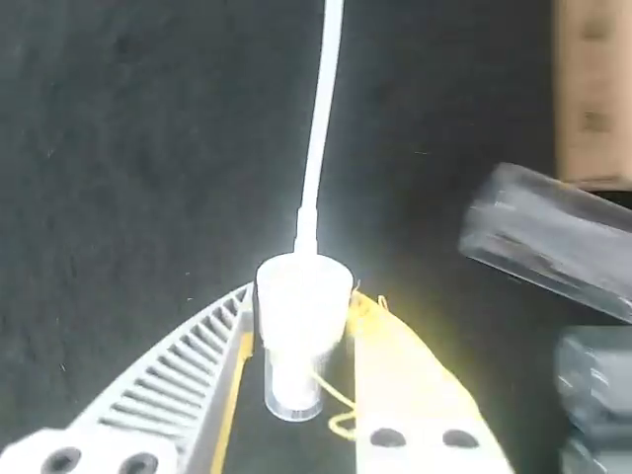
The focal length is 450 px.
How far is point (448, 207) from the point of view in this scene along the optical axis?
0.674 ft

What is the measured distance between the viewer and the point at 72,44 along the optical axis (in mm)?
237

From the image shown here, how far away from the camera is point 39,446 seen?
0.071 metres

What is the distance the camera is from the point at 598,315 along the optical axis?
0.197 meters

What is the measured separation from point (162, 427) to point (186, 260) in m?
0.155

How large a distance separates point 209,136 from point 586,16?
0.171 meters

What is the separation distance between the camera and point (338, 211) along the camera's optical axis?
0.214m

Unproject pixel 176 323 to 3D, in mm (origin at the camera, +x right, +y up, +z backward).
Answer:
(-66, -47, -231)

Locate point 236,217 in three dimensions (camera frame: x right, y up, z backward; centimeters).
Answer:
(-3.4, 0.7, -22.3)

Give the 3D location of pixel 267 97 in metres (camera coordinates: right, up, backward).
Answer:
(-0.018, 0.064, -0.216)

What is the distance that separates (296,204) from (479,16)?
4.58 inches

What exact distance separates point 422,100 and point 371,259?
0.250 feet

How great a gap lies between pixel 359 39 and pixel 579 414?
191 millimetres

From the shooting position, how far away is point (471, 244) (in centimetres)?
20.5

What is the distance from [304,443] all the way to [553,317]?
132 millimetres

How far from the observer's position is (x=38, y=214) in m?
0.241

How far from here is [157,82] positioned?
0.742ft

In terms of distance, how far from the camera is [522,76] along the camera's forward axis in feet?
0.647
